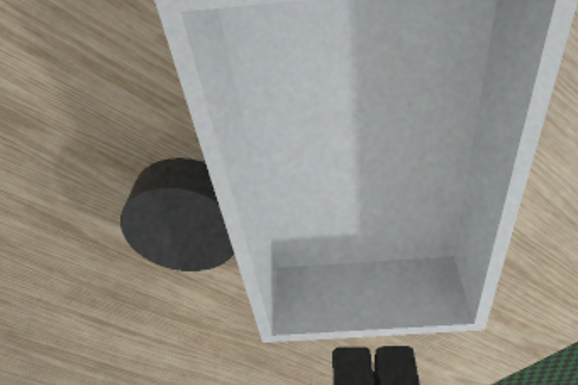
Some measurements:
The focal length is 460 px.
What distance lies between the bin at [373, 109] and the tips of the gripper?
14.5 cm

Out of the surface at [287, 373] and the cylinder at [177, 217], which is closer to the end effector?
The cylinder at [177, 217]

To center the gripper on the surface at [285, 289], go left or right?
Left

Looking down the gripper's axis, how far ahead of the tips is the surface at [285, 289]?
13.1 cm

